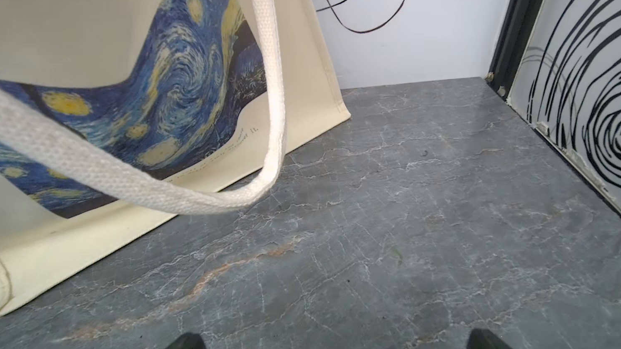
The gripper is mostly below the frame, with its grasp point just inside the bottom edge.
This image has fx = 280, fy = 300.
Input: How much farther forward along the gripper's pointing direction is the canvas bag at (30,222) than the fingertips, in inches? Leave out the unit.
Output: 4.5
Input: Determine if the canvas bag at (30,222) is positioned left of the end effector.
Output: Yes.
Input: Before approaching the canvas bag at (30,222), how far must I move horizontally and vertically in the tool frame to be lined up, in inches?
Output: left by 9.2, then down by 1.2
